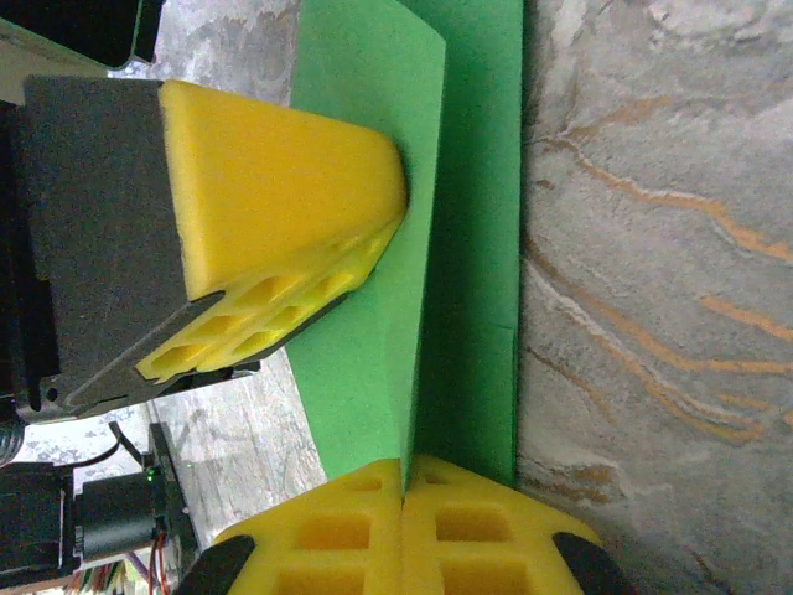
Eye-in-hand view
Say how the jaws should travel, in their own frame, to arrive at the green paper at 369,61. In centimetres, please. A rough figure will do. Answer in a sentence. For the tool tip to get to the green paper at 369,61, move it 1 centimetre to the left, 7 centimetres up and 5 centimetres forward.
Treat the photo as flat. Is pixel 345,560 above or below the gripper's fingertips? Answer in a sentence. In the photo, pixel 345,560 is below the gripper's fingertips.
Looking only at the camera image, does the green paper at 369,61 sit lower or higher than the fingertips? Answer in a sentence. In the camera image, the green paper at 369,61 appears higher than the fingertips.
